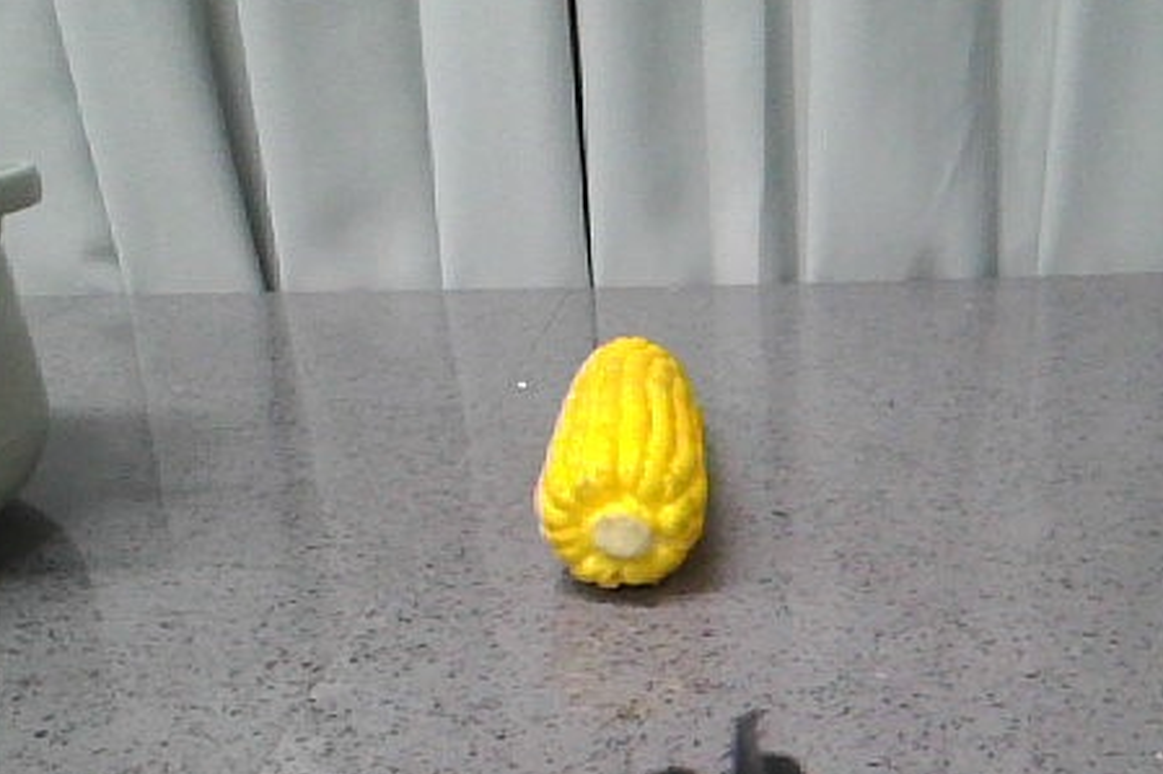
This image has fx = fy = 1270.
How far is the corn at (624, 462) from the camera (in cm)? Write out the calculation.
True span ≈ 4.8 cm
Opposite edges: (545, 462), (703, 462)
Span in the image = 703 - 545 = 158 px
Depth = focal length * true span / span in the image = 1270 * 4.8 / 158 = 38.6 cm
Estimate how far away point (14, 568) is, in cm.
41.5
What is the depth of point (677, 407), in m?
0.419
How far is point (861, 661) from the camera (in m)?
0.341
